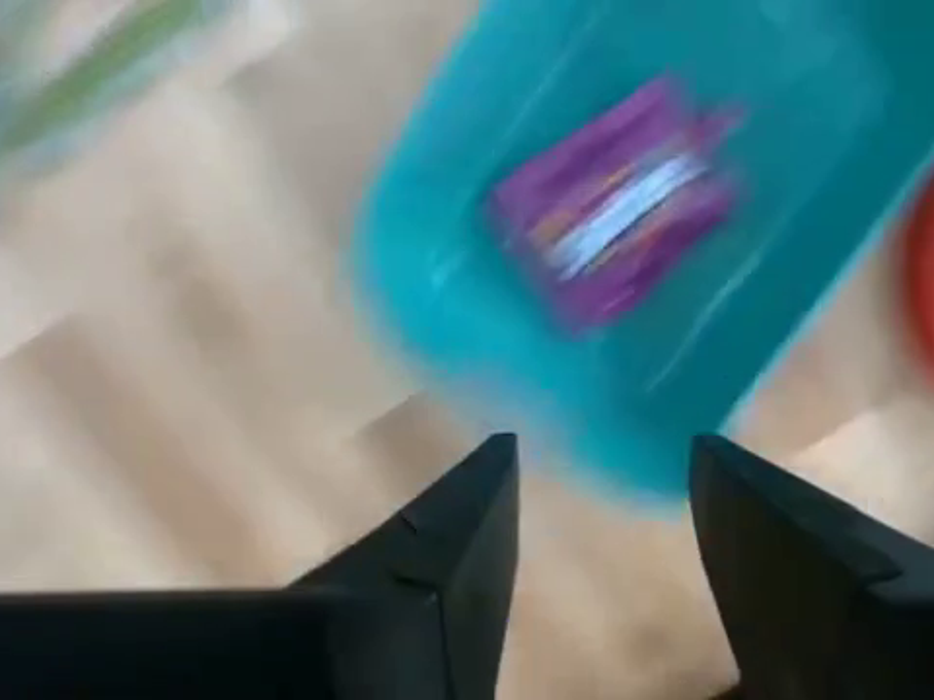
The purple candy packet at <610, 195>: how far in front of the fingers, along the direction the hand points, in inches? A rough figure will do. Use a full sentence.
Ignoring sideways offset, the purple candy packet at <610, 195> is ahead of the fingertips along the approach axis by 6 in.
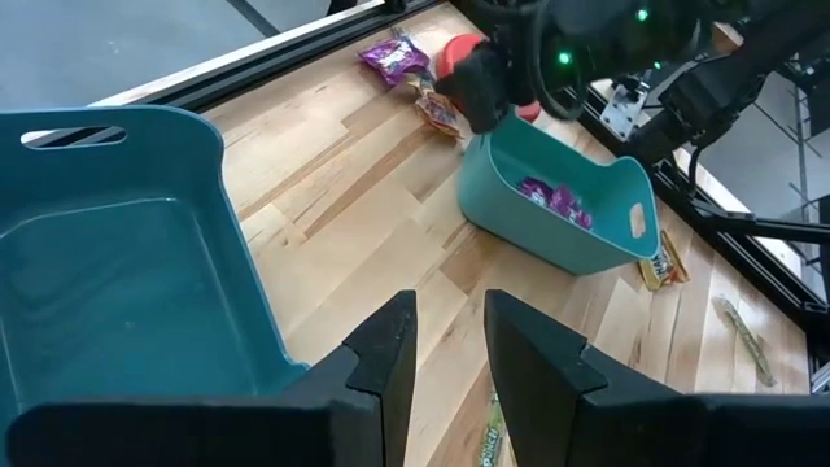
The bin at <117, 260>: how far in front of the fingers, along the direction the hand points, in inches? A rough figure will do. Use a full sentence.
Ignoring sideways offset, the bin at <117, 260> is ahead of the fingertips along the approach axis by 6 in.
